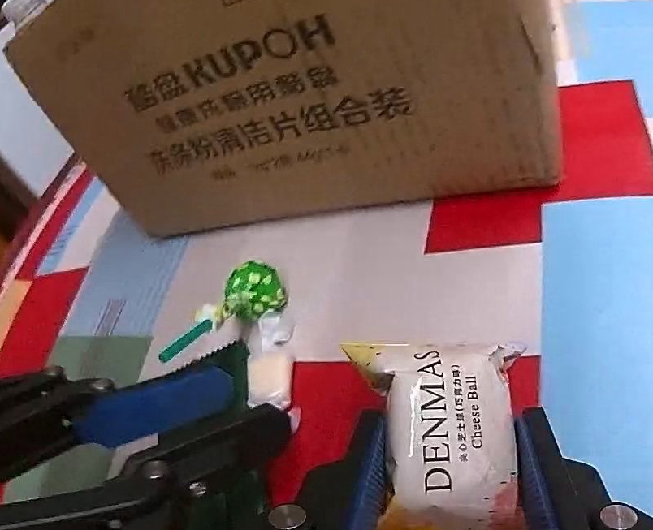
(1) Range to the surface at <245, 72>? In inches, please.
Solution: 6.9
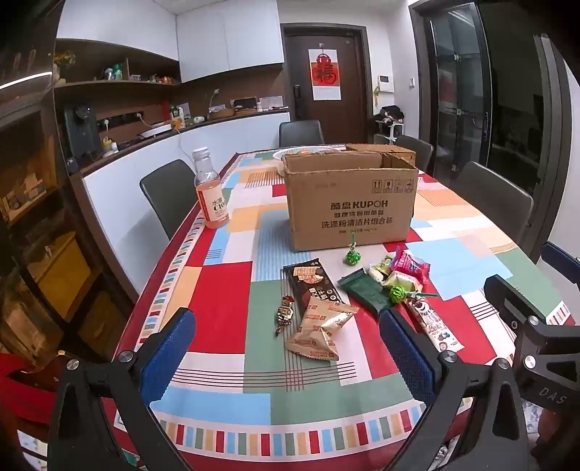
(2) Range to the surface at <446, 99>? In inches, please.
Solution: 49.2
